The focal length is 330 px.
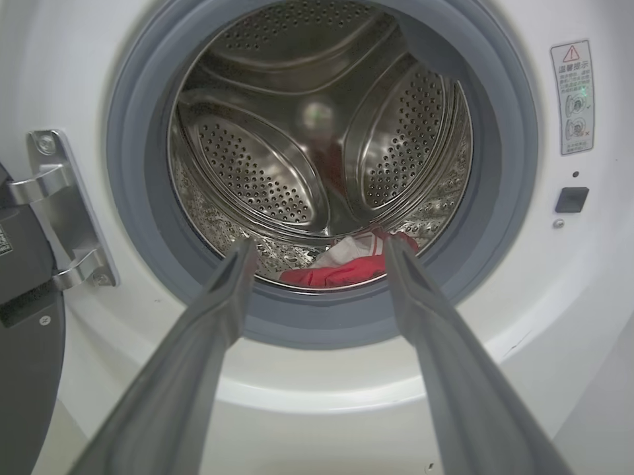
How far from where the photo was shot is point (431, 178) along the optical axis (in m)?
0.64

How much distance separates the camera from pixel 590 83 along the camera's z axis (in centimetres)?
21.5

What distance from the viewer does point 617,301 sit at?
11.53 inches

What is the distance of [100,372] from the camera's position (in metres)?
0.34

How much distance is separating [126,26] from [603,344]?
504 mm

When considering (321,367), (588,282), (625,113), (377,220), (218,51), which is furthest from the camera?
(377,220)

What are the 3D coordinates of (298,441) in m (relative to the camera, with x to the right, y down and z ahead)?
(-0.024, 0.254, 0.408)

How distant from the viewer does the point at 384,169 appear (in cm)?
64.7

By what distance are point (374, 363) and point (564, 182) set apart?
0.26m

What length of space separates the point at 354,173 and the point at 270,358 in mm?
407

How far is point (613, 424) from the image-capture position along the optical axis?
0.55 meters

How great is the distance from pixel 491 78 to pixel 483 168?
0.09 m

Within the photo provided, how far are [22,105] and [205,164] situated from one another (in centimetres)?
42.9

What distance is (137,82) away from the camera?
0.22m

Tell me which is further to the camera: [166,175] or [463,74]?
[166,175]

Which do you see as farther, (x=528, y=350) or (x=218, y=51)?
(x=218, y=51)

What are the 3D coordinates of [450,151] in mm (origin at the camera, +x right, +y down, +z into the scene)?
(253, -164, 609)

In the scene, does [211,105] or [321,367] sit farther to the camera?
[211,105]

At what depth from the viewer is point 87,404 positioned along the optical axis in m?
0.37

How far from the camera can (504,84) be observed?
0.21m

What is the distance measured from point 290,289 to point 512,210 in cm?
26.3

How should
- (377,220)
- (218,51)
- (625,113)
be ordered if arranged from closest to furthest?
(625,113)
(218,51)
(377,220)

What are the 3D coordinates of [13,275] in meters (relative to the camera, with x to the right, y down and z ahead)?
(-0.211, 0.027, 0.225)
